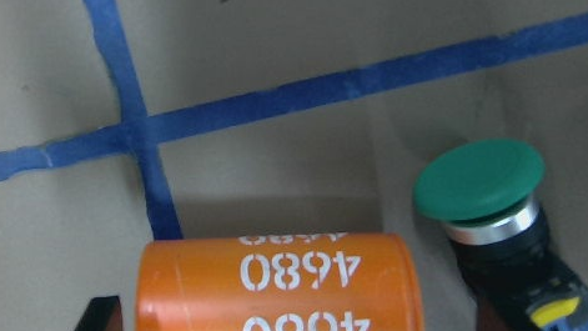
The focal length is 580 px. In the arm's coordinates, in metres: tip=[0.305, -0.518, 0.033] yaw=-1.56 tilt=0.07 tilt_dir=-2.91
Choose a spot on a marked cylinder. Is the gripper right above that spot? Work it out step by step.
Marked cylinder: pixel (279, 310)
Spot straight below the gripper: (294, 307)
Offset right in the image ~ -0.004 m
Offset up in the image ~ 0.000 m
Image right, in the arm's axes = (cos(yaw), sin(yaw)) = (cos(-1.56), sin(-1.56)) = (0.011, -1.000)
Image up, in the arm's axes = (-sin(yaw), cos(yaw)) = (1.000, 0.011)
Move = offset right * image right + offset up * image up = -0.004 * (0.011, -1.000) + 0.000 * (1.000, 0.011) = (0.000, 0.004) m
Target = tip + move = (0.305, -0.518) + (0.000, 0.004) = (0.305, -0.514) m
Distance to move = sqrt(0.000**2 + 0.004**2) = 0.004 m
Lined up (within 0.02 m)? 0.004 < 0.02, so yes
